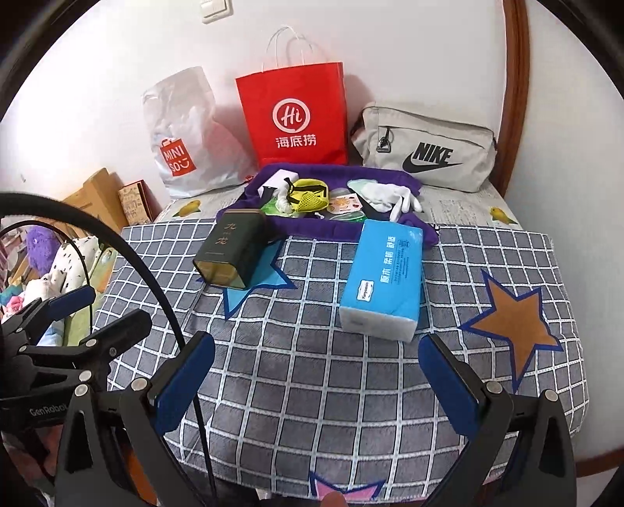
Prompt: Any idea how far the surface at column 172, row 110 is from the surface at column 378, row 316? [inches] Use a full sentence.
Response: The direct distance between the surface at column 172, row 110 and the surface at column 378, row 316 works out to 22.1 in.

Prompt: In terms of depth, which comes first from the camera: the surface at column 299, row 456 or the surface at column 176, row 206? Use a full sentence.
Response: Looking at the surface at column 299, row 456 and the surface at column 176, row 206, the camera sits closer to the surface at column 299, row 456.

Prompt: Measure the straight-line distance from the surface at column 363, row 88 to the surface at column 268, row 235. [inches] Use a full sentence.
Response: The Euclidean distance from the surface at column 363, row 88 to the surface at column 268, row 235 measures 18.4 in.

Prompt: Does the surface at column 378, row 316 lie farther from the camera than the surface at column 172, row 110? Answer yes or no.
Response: No

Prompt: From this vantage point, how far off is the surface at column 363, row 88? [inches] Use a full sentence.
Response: The z-distance from the camera to the surface at column 363, row 88 is 19.5 in.

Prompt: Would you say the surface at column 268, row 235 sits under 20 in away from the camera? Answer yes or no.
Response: Yes

